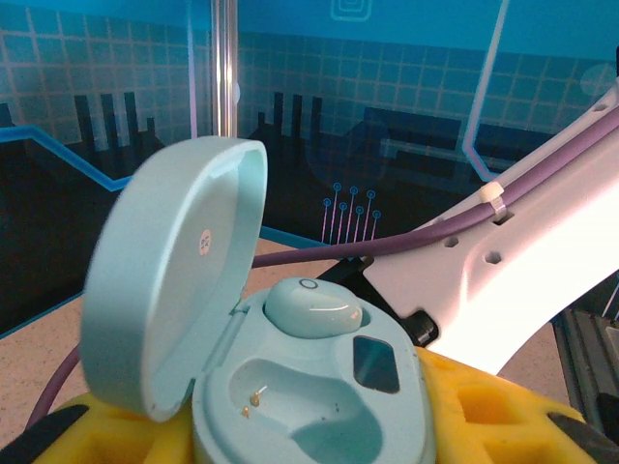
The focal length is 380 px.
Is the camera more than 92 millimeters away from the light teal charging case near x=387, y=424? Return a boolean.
False
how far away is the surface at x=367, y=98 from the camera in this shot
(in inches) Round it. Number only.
27
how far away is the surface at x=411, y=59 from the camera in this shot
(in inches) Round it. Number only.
25
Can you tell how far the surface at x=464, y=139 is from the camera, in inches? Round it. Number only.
25
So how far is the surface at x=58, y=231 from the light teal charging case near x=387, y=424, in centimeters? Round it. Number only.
64
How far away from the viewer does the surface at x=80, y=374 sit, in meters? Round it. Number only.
0.46
